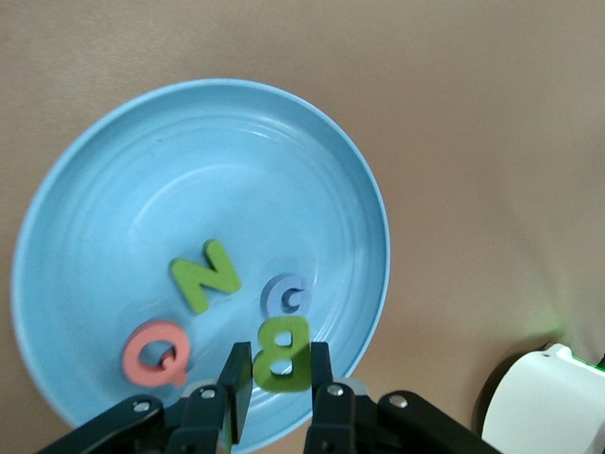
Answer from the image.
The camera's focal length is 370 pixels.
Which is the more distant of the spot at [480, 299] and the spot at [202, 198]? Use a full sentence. Of the spot at [480, 299] and the spot at [202, 198], the one with the larger depth is the spot at [480, 299].
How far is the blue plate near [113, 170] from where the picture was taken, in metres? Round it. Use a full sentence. Looking through the camera, the blue plate near [113, 170] is about 0.17 m away.
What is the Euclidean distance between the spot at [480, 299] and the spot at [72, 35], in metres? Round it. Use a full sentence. A straight line from the spot at [480, 299] to the spot at [72, 35] would be 0.36 m long.
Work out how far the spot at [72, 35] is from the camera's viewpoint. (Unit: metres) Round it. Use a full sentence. The distance from the camera to the spot at [72, 35] is 0.17 m.
